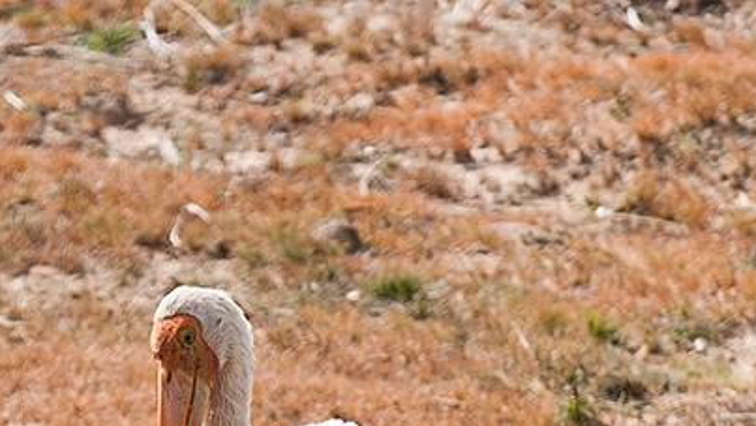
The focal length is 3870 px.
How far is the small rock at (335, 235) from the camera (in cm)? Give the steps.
Opposite edges: (312, 228), (365, 246)
True span ≈ 35.7 cm
Apparent span = √((365 - 312)² + (246 - 228)²) = 56 px
Depth = focal length · true span / apparent span = 3870 · 35.7 / 56 = 2467.1 cm
